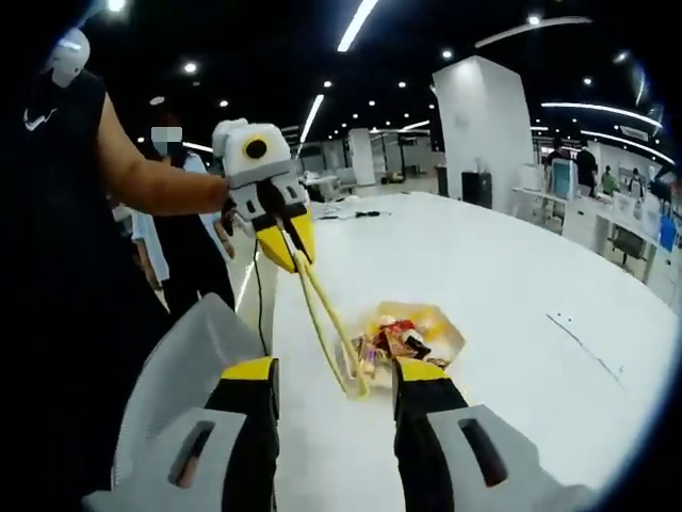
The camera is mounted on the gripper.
Prompt: What is the distance between the camera and point (x=382, y=69)? Answer in a sentence.
Response: The camera is 2.670 m from point (x=382, y=69).

Prompt: In this picture, how far from the camera is point (x=187, y=178)? Answer in a sentence.
Response: It's 0.305 m away.

Prompt: Range to point (x=357, y=80)? Answer in a sentence.
Response: It's 3.087 m away.

Prompt: What is the Euclidean distance between point (x=187, y=178) and point (x=320, y=211)? Answer in a sentence.
Response: They're about 1.188 m apart.

